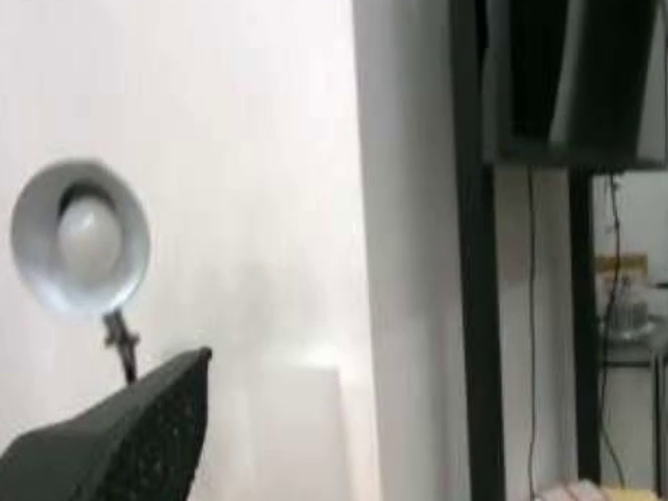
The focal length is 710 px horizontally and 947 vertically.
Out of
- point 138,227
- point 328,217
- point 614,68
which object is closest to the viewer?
point 138,227

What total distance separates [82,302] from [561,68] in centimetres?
63.0

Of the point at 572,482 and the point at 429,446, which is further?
the point at 572,482

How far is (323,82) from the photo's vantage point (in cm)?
87.8

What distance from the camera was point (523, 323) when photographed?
1.120 meters

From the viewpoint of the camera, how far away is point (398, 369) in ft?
2.994

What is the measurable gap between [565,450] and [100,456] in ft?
4.308

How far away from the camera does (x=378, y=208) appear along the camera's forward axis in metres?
0.887

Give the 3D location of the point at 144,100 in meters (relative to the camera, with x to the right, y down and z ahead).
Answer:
(-0.257, -0.151, 1.047)

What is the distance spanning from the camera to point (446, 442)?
998mm

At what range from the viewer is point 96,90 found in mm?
1102

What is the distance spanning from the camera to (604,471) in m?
1.609

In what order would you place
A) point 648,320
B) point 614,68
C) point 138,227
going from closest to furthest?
point 138,227 < point 614,68 < point 648,320

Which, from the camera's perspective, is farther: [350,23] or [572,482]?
[572,482]

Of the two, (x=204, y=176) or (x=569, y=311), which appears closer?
(x=204, y=176)

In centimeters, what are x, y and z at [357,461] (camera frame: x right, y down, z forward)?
(3.2, 20.2, 88.6)

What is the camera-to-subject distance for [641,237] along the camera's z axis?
2.464 m

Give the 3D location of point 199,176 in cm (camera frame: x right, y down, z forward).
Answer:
(-17.6, -7.1, 100.0)

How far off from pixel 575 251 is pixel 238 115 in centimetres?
69.7

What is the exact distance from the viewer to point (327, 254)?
0.892m

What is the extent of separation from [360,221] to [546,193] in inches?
19.39

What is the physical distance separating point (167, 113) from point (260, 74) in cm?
16.6

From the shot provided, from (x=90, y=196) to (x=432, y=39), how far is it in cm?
48.6
